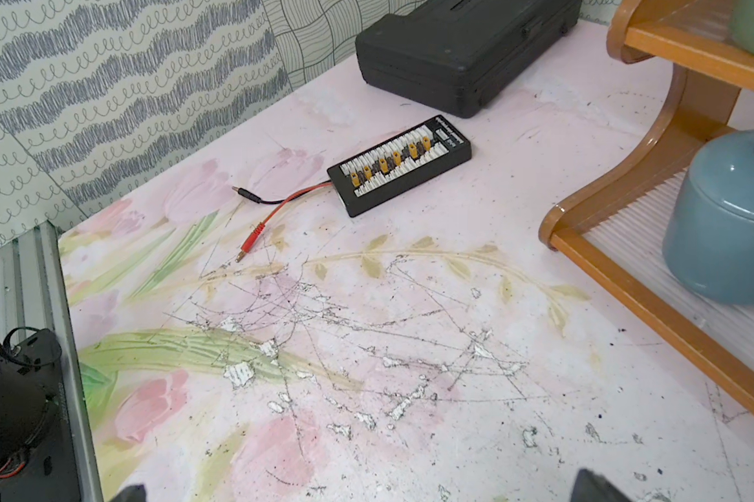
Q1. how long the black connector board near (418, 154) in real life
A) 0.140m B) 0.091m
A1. A

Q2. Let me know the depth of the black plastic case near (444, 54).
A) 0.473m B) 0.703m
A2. A

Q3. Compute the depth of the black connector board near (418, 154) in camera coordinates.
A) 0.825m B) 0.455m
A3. B

